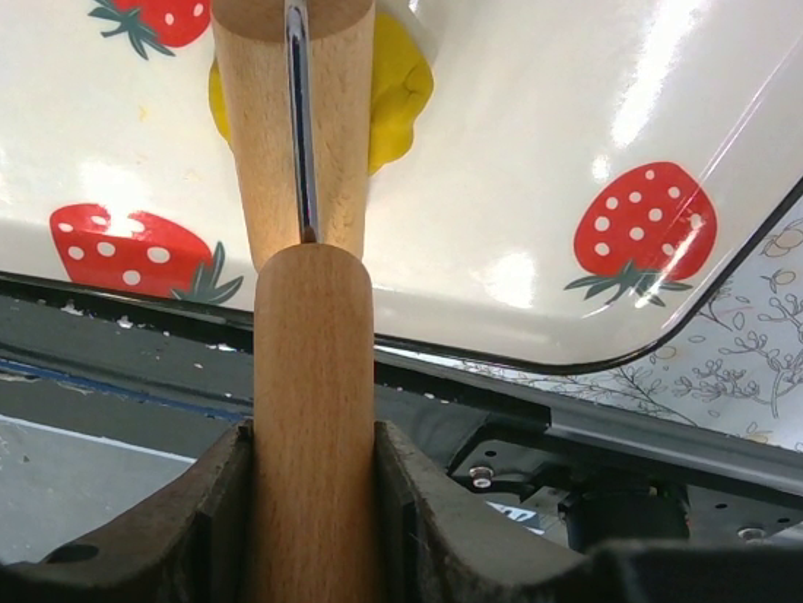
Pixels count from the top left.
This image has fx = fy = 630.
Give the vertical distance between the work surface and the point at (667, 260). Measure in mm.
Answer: 0
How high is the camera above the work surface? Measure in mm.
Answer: 192
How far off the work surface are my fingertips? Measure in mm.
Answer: 114
